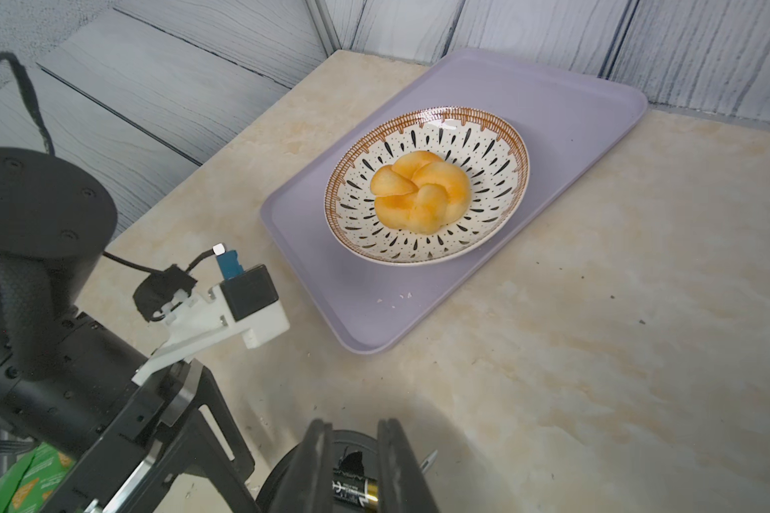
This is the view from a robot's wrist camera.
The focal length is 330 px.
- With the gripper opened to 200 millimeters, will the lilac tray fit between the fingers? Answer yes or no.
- No
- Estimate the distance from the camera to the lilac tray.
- The distance between the lens and the lilac tray is 351 millimeters.
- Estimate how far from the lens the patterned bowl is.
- The distance between the lens and the patterned bowl is 359 millimeters.
